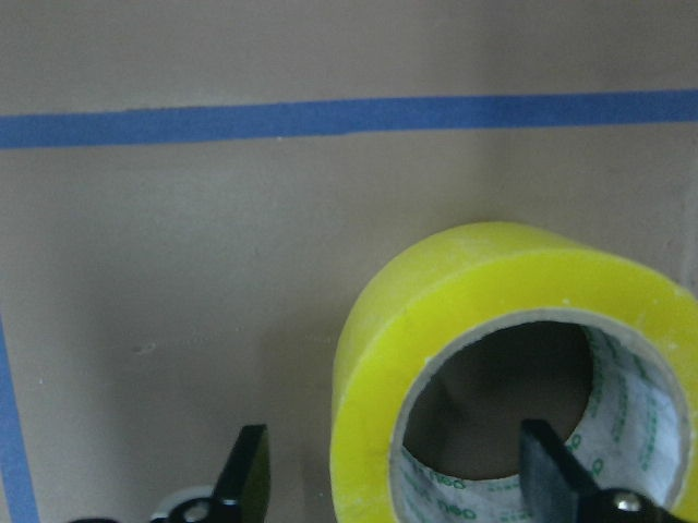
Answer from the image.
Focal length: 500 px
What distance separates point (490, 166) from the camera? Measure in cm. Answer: It's 16.0 cm away.
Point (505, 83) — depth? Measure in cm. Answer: The depth is 15.5 cm.
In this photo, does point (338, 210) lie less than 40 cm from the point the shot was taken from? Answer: yes
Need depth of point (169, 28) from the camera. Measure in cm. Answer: 15.0 cm.
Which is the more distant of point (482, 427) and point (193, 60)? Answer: Point (482, 427) is the more distant one.
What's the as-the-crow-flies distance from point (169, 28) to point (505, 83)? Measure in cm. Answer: Somewhere around 10.3 cm.
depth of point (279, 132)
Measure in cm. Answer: Roughly 15.7 cm from the viewpoint.
